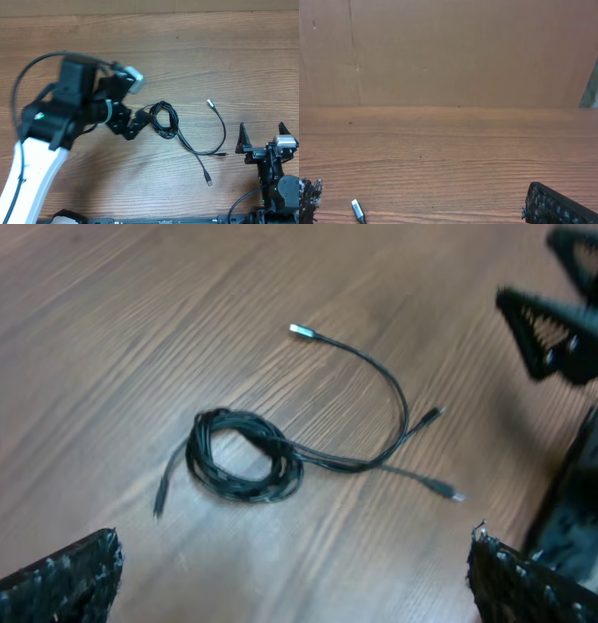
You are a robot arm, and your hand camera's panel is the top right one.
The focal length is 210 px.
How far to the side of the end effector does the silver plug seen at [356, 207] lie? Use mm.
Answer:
left: 98 mm
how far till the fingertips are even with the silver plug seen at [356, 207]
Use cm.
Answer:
14.4 cm
